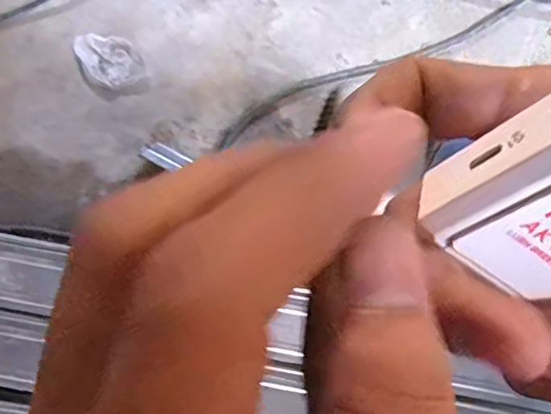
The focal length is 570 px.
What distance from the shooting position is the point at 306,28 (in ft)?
3.860

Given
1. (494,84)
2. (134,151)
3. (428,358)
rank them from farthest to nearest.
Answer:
(134,151) → (494,84) → (428,358)

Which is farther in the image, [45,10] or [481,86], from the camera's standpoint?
[45,10]

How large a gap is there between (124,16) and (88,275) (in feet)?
3.920

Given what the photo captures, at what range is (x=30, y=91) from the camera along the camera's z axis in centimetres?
115.7

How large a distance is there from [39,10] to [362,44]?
2.226ft

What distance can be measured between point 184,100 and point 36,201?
340 millimetres

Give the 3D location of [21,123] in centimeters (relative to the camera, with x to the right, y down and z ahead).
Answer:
(-50.7, -16.6, 113.2)

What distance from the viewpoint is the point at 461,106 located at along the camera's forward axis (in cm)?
15.0

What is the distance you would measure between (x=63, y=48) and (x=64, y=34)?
0.032 meters

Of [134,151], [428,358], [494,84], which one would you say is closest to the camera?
[428,358]

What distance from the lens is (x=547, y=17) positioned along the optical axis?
46.33 inches

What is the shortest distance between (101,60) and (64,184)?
265 mm

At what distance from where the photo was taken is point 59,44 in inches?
46.46

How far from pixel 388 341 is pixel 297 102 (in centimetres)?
106.9

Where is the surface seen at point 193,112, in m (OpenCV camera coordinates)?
(-0.163, -0.188, 1.127)

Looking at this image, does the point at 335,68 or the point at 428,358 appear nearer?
the point at 428,358

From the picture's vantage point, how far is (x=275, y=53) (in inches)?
45.71

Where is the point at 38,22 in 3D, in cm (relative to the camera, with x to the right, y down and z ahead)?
(-49.6, -38.6, 118.7)

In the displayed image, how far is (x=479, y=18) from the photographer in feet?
3.948

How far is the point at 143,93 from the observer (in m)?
1.123

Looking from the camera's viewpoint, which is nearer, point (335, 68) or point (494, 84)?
point (494, 84)

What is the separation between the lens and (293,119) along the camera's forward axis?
1.120 meters
